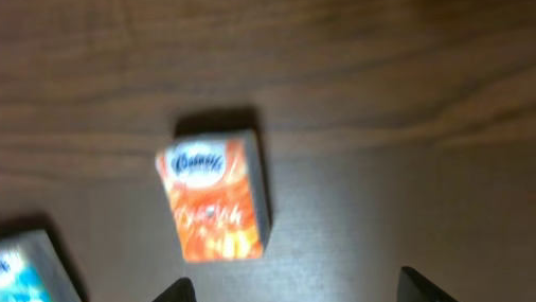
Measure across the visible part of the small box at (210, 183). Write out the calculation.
Real size ≈ 7.5 cm
Endpoints: (203, 134), (223, 259)
Apparent size = √((223 - 203)² + (259 - 134)²) = 127 px
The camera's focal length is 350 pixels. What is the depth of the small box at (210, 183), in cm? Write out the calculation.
Depth = focal length · real size / apparent size = 350 · 7.5 / 127 = 20.7 cm
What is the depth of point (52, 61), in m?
0.205
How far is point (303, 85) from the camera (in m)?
0.199
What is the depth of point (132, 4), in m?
0.191
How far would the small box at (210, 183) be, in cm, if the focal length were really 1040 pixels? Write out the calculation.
Depth = focal length · real size / apparent size = 1040 · 7.5 / 127 = 61.4 cm
